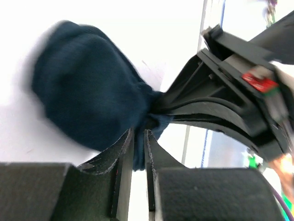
<question>Depth of the point at (215, 122) from the viewer? Tell me briefly.</question>
<answer>14.7 centimetres.</answer>
<question>Give the depth of the point at (129, 51) relative to the camera. Tell me briefly.</question>
<answer>Roughly 17.4 centimetres from the viewpoint.</answer>
<question>As seen in the photo, which lies farther from the camera: the navy sock at pixel (87, 87) or the point at (243, 27)? Tell me briefly.</question>
<answer>the point at (243, 27)</answer>
<question>Need depth of the point at (260, 50) from the camera. Tell me briefly.</question>
<answer>Roughly 10.7 centimetres from the viewpoint.</answer>
<question>I'd like to know the distance between the navy sock at pixel (87, 87) and the point at (119, 71). Tell me briefly.</question>
<answer>The distance is about 3.3 centimetres.</answer>
